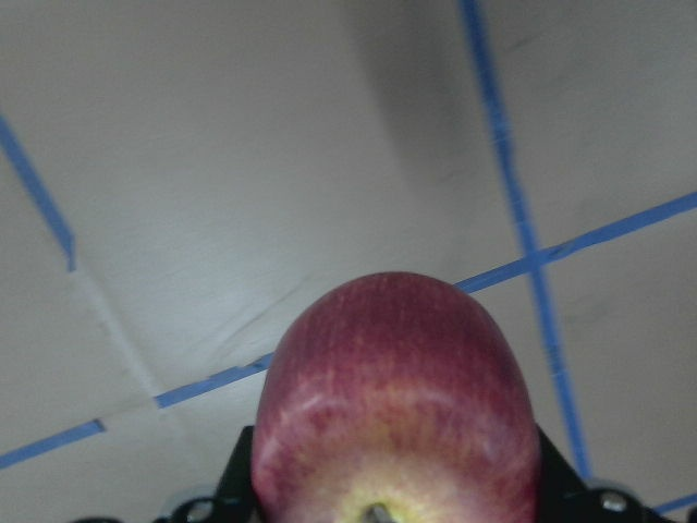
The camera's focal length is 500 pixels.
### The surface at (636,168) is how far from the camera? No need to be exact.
12 in.

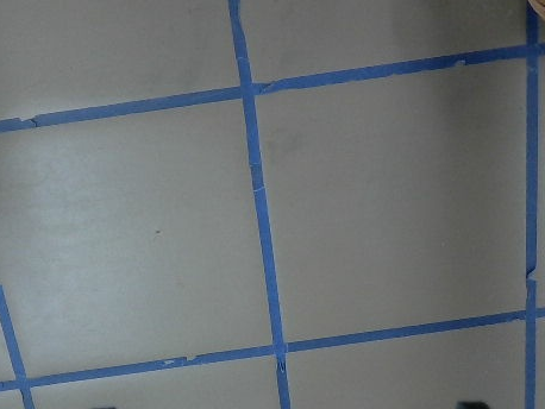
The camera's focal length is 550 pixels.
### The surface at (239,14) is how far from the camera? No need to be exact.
17 in.

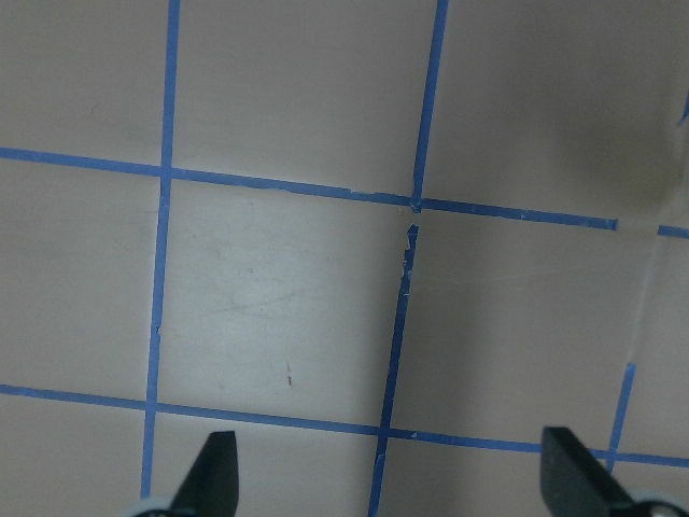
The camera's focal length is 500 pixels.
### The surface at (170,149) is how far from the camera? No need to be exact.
18 in.

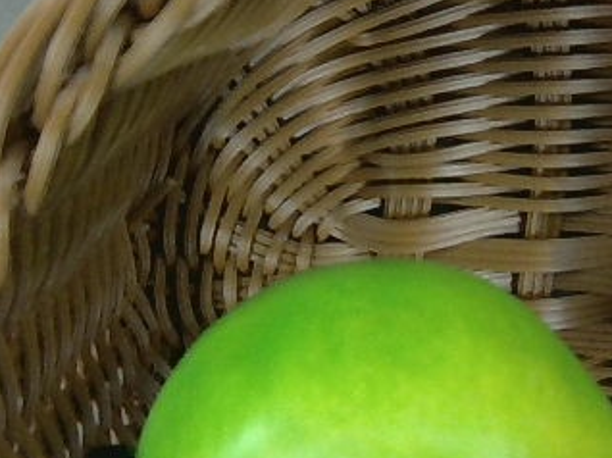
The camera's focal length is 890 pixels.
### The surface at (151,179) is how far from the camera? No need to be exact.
8 in.

